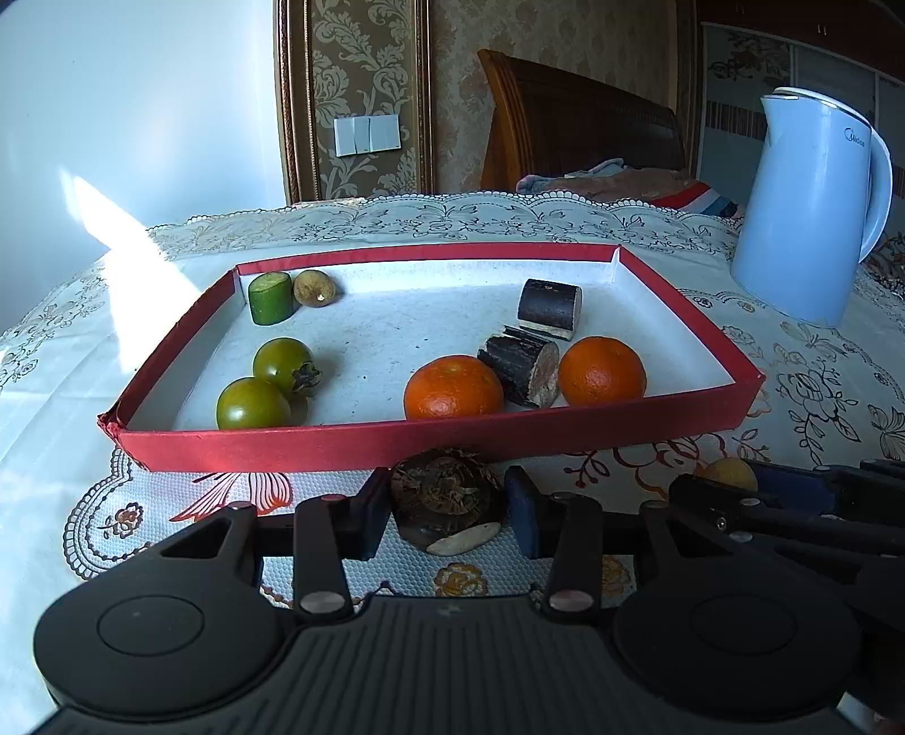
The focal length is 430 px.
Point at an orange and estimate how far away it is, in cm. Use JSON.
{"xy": [457, 384], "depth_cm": 17.2}
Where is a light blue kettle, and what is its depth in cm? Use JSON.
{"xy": [802, 274], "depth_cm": 29.1}
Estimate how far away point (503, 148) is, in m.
1.101
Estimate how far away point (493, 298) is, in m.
0.300
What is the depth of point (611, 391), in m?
0.177
